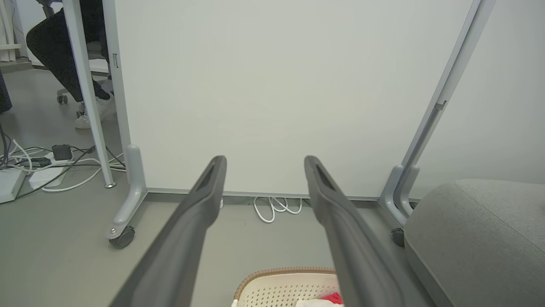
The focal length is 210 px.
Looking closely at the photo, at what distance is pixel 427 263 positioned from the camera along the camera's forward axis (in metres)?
0.534

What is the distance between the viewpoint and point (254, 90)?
60.9 cm

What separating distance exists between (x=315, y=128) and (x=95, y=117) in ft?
2.525

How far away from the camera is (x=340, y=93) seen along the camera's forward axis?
64.1 centimetres

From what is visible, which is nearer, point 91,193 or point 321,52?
point 321,52

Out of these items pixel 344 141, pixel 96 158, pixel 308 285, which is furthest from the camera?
pixel 96 158

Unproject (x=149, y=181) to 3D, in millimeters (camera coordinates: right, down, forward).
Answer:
(-418, 120, 708)

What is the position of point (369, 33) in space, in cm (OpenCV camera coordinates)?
(27.3, -31.6, 57.2)

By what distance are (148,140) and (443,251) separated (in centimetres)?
86.5

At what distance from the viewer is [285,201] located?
865mm

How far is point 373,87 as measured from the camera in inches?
25.33

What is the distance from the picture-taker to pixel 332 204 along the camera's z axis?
0.073m

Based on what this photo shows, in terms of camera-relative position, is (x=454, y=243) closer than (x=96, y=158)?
Yes

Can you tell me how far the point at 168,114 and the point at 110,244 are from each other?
42.1cm

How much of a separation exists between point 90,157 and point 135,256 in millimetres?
631

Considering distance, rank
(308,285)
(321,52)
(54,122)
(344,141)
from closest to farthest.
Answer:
(308,285) → (321,52) → (344,141) → (54,122)

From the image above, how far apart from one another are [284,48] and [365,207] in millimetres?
738

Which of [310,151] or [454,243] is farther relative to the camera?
[310,151]

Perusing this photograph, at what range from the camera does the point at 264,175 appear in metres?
0.747

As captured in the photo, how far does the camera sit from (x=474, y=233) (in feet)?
1.427

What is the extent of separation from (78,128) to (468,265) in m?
1.813

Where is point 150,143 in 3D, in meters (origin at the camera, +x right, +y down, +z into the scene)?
(-0.380, -0.012, 0.646)

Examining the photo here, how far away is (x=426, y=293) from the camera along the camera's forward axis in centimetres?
55.5
